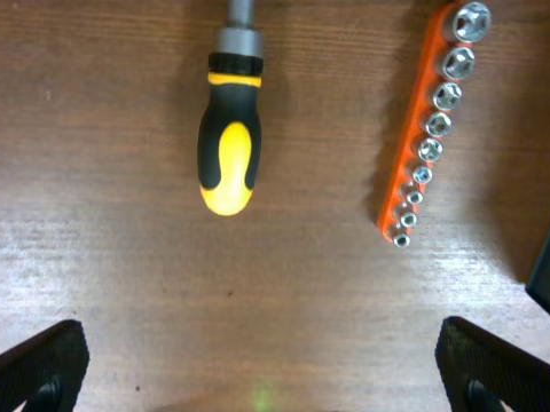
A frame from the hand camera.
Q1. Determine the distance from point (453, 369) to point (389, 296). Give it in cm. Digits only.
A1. 15.8

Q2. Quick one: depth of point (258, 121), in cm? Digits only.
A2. 17.0

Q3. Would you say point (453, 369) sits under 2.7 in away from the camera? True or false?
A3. false

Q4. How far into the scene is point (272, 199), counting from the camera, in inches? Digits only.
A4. 8.3

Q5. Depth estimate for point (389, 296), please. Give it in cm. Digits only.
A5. 24.3

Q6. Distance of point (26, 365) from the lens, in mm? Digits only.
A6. 71

